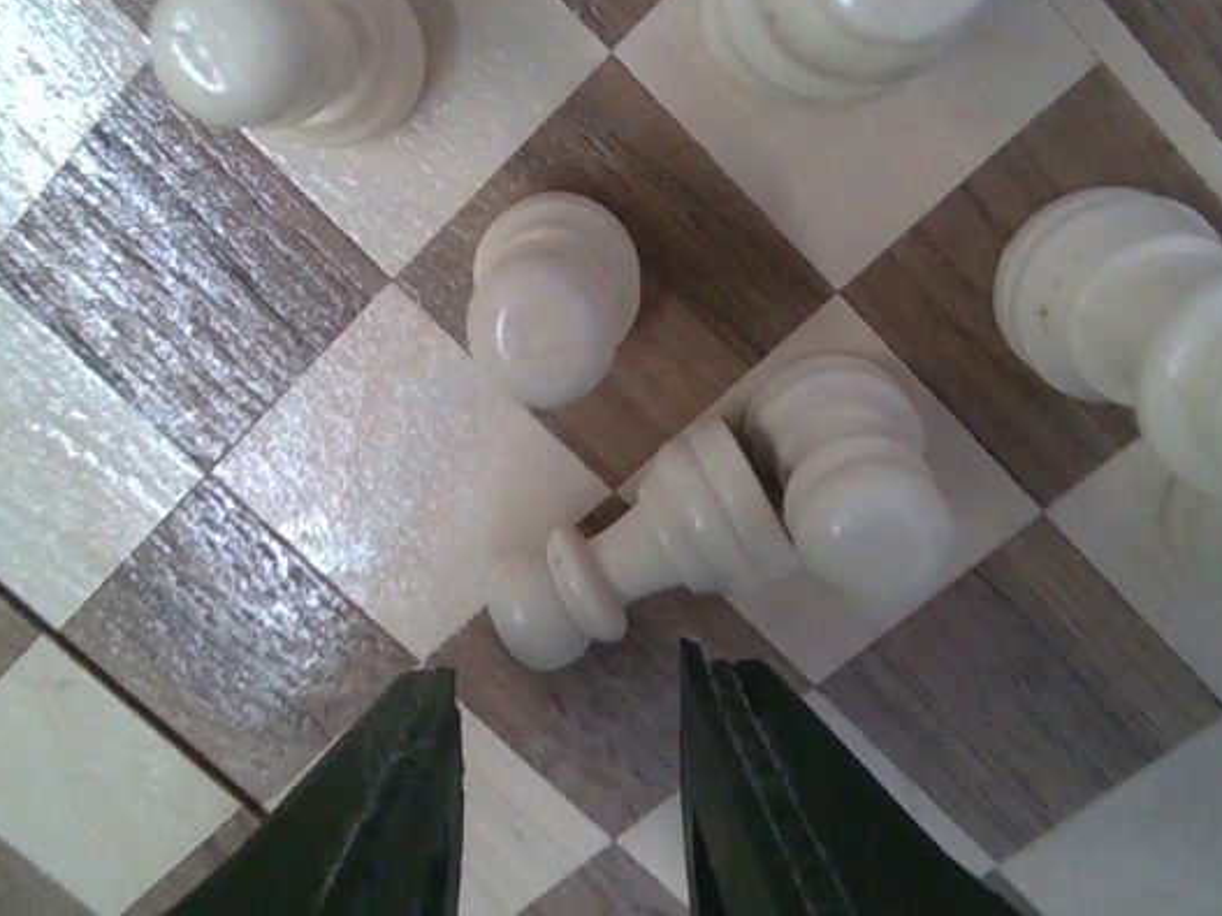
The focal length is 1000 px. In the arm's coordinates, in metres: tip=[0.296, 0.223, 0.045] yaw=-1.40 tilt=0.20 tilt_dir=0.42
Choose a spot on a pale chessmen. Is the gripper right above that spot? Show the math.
Pale chessmen: pixel (288, 52)
Going straight down, the gripper lands at: (597, 657)
Error right in the picture: about -0.018 m
Error up in the picture: about 0.060 m
Picture right, in the arm's axes = (cos(yaw), sin(yaw)) = (cos(-1.40), sin(-1.40)) = (0.170, -0.985)
Picture up, in the arm's axes = (-sin(yaw), cos(yaw)) = (0.985, 0.170)
Move = error right * picture right + error up * picture up = -0.018 * (0.170, -0.985) + 0.060 * (0.985, 0.170) = (0.056, 0.028) m
New position = tip + move = (0.296, 0.223) + (0.056, 0.028) = (0.352, 0.251) m
Length of the move = sqrt(0.056^2 + 0.028^2) = 0.063 m
Lined up (within 0.02 m)? 0.063 >= 0.02, so no
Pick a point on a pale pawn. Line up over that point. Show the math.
Pale pawn: pixel (555, 272)
Going straight down, the gripper lands at: (597, 657)
Error right in the picture: about -0.001 m
Error up in the picture: about 0.045 m
Picture right, in the arm's axes = (cos(yaw), sin(yaw)) = (cos(-1.40), sin(-1.40)) = (0.170, -0.985)
Picture up, in the arm's axes = (-sin(yaw), cos(yaw)) = (0.985, 0.170)
Move = error right * picture right + error up * picture up = -0.001 * (0.170, -0.985) + 0.045 * (0.985, 0.170) = (0.044, 0.009) m
New position = tip + move = (0.296, 0.223) + (0.044, 0.009) = (0.340, 0.232) m
Length of the move = sqrt(0.044^2 + 0.009^2) = 0.045 m
Lined up before moving (within 0.02 m)? 0.045 >= 0.02, so no
